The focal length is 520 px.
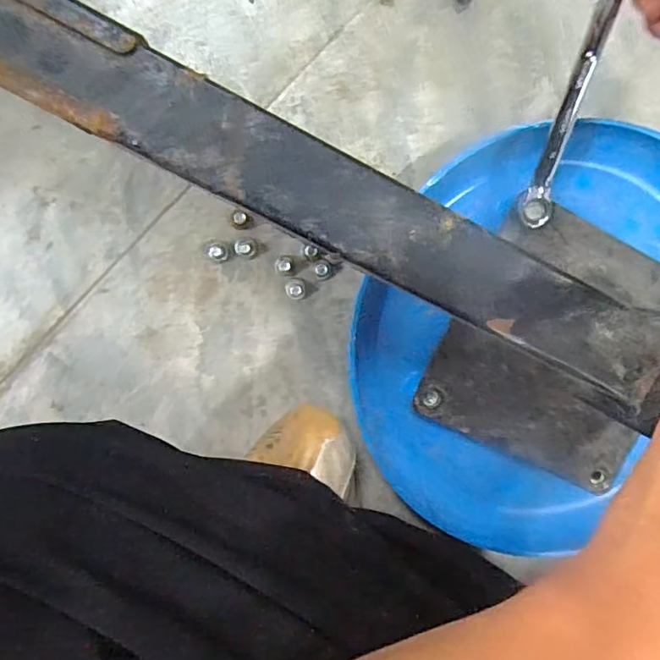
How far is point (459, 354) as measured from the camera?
352 millimetres

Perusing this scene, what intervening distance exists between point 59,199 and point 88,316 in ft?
0.26

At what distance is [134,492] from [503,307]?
0.17 metres

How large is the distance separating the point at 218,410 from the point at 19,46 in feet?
0.77

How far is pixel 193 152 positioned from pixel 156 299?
0.529 ft

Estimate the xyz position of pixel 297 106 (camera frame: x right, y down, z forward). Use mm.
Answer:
(-21, -147, 344)

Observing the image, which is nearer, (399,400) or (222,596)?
(222,596)

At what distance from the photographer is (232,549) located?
211mm

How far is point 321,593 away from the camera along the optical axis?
0.23 m

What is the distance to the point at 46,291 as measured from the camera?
13.62 inches

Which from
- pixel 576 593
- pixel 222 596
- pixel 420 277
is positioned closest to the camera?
pixel 576 593

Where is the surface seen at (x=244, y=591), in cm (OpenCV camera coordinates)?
(-3.3, 10.3, 20.5)

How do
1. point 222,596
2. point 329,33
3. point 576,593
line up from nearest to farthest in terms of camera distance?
1. point 576,593
2. point 222,596
3. point 329,33

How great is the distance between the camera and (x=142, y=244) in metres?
0.35

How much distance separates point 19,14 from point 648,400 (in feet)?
1.03

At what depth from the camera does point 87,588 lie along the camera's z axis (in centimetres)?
16.9

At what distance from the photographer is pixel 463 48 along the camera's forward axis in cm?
34.9

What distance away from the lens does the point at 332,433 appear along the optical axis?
0.997 ft

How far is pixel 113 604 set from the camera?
0.17 meters

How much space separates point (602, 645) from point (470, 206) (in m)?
0.26

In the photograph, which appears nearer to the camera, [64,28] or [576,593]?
[576,593]

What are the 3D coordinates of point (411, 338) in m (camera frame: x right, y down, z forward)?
(0.058, 0.006, 0.373)

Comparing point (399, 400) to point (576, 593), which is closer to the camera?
point (576, 593)
